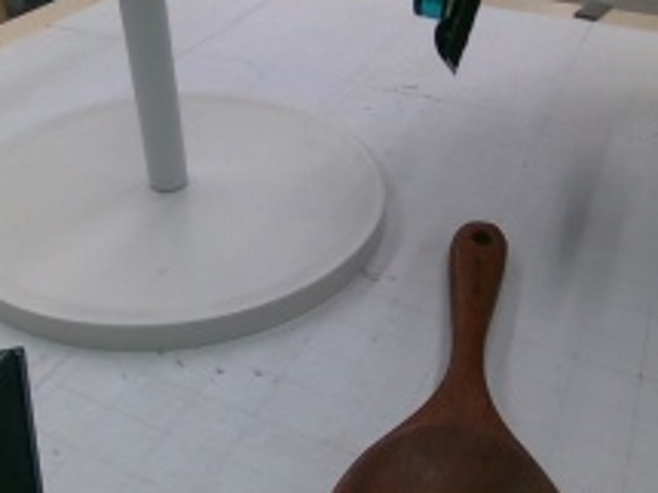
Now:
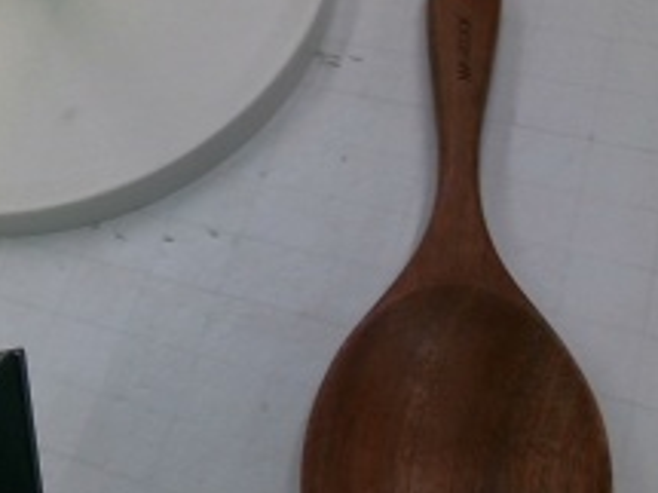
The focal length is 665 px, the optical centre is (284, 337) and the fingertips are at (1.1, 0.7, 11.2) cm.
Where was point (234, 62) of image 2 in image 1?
[298, 260]
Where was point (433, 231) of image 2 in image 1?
[443, 388]
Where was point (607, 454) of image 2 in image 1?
out of view
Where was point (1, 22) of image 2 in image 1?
[124, 211]
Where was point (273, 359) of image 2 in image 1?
[293, 472]
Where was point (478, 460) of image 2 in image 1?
out of view
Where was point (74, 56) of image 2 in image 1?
[175, 238]
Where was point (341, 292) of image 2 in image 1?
[360, 431]
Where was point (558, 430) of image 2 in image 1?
out of view
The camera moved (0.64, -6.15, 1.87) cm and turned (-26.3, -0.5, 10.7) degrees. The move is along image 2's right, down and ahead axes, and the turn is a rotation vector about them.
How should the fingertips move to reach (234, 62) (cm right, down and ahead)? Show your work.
In image 1: (298, 260)
Lens distortion: small
Without the rotation = (298, 260) rotated by (26.3, 0.5, -10.7) degrees = (257, -93)
Parallax in y = -93 − 62 = -155 px
Pixels from centre = -93 − 337 = -430 px
Depth = (focal length × move down − pixels from centre × move ahead) / parallax = (665 × (-6.15) − (-430) × 1.87) / (-155) = (-4089.75 − (-804.1)) / (-155) = -3285.65 / (-155) = 21.2 cm
Right of the camera = (x − centre x) × depth / focal length = (234 − 284) × 21.2 / 665 = -1.6 cm
Down from the camera = (y − centre y) × depth / focal length = (62 − 337) × 21.2 / 665 = -8.8 cm
Offset = (right, down, depth) − fingertips = (-1.6, -8.8, 21.2) − (1.1, 0.7, 11.2) = (-2.7, -9.5, 10.0) cm
Is that point where the fingertips would close? no
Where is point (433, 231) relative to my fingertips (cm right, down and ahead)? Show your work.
In image 1: (443, 388)
Lens distortion: small
Without the rotation = (443, 388) rotated by (26.3, 0.5, -10.7) degrees = (440, 36)
Parallax in y = 36 − 231 = -195 px
Pixels from centre = 36 − 337 = -301 px
Depth = (focal length × move down − pixels from centre × move ahead) / parallax = (665 × (-6.15) − (-301) × 1.87) / (-195) = (-4089.75 − (-562.87)) / (-195) = -3526.88 / (-195) = 18.1 cm
Right of the camera = (x − centre x) × depth / focal length = (433 − 284) × 18.1 / 665 = 4.1 cm
Down from the camera = (y − centre y) × depth / focal length = (231 − 337) × 18.1 / 665 = -2.9 cm
Offset = (right, down, depth) − fingertips = (4.1, -2.9, 18.1) − (1.1, 0.7, 11.2) = (3.0, -3.6, 6.9) cm
Is that point where the fingertips would close? no
